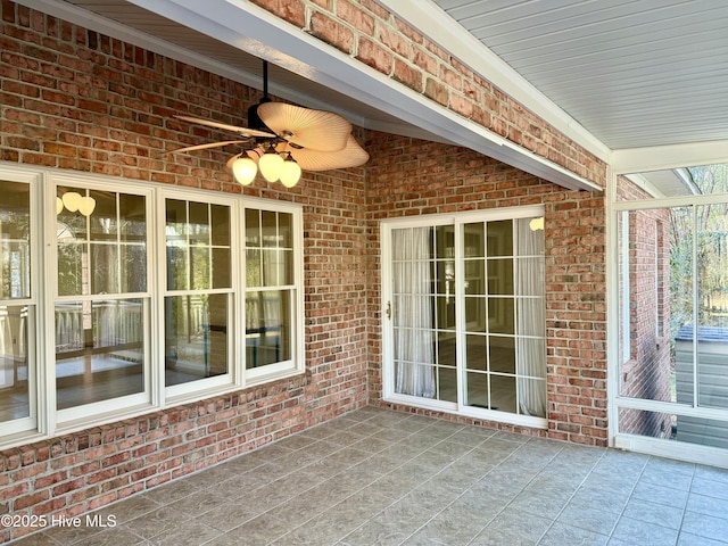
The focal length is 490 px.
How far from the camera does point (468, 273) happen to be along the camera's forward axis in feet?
17.9

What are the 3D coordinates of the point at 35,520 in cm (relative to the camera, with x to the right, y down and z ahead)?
(-213, 160, 318)

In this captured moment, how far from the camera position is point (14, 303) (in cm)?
321

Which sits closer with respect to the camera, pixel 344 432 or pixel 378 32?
pixel 378 32

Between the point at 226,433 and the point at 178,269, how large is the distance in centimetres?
153

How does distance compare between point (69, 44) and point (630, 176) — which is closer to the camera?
point (69, 44)

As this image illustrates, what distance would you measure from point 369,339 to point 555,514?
3146mm

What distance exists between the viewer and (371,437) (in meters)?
4.97

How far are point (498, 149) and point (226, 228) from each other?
2661 millimetres

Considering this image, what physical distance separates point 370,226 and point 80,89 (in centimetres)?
345

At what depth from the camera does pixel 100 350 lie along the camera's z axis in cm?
376

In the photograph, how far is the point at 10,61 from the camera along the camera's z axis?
312 centimetres

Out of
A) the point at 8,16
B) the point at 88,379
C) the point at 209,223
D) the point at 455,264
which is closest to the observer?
the point at 8,16

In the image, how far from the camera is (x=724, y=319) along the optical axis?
4301 millimetres

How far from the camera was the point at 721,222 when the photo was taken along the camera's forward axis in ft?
14.1

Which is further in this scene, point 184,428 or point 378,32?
point 184,428

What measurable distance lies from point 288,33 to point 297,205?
3760 millimetres

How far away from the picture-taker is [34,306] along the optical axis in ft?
10.9

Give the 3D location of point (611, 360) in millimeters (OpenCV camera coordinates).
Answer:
(2295, 807, 4551)

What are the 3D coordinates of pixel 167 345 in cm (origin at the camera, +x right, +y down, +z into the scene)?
(-164, 60, 410)

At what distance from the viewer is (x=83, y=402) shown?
142 inches

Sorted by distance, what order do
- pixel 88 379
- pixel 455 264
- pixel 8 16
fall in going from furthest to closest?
pixel 455 264 > pixel 88 379 > pixel 8 16

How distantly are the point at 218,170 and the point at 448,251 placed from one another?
2.64 metres
